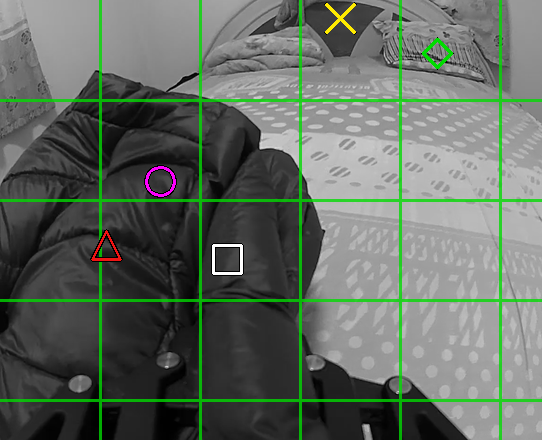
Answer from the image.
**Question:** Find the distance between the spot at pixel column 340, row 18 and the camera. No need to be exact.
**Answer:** 138 centimeters

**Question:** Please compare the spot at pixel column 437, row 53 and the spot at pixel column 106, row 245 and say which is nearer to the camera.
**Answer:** the spot at pixel column 106, row 245

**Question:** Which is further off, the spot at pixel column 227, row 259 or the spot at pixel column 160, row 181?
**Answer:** the spot at pixel column 160, row 181

